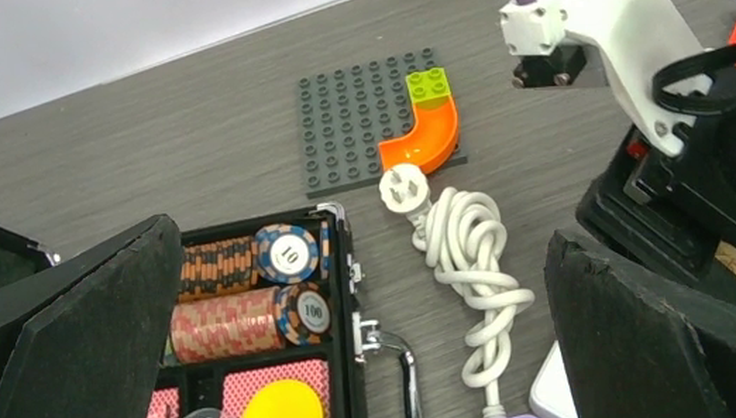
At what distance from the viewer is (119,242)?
0.124m

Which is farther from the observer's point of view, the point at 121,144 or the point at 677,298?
the point at 121,144

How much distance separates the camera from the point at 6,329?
0.082 m

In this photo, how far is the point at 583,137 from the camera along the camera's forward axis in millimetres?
460

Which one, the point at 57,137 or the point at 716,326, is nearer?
the point at 716,326

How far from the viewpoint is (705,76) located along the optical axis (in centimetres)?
23.6

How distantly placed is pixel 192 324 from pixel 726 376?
0.355m

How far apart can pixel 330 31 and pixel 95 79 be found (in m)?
0.257

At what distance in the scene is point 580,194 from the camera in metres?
0.435

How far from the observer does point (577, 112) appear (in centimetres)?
47.4

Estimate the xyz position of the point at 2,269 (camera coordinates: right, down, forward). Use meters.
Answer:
(-0.253, 0.041, 0.426)

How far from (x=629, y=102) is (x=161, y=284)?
176 millimetres

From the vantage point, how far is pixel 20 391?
0.084 meters

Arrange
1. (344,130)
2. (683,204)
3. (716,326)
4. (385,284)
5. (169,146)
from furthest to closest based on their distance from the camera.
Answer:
(169,146) > (344,130) > (385,284) > (683,204) > (716,326)

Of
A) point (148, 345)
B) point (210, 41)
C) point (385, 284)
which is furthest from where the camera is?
point (210, 41)

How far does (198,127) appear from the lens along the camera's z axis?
554 millimetres

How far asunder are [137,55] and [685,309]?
628mm

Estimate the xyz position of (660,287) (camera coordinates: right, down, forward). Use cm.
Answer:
(4.8, 1.3, 10.1)

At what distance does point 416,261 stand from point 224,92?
0.264m

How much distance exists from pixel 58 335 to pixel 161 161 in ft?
1.545

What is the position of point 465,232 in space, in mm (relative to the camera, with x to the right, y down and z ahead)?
(63, 14, 391)

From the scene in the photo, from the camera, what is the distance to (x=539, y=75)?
0.234 metres

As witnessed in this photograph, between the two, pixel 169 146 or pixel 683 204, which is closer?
pixel 683 204
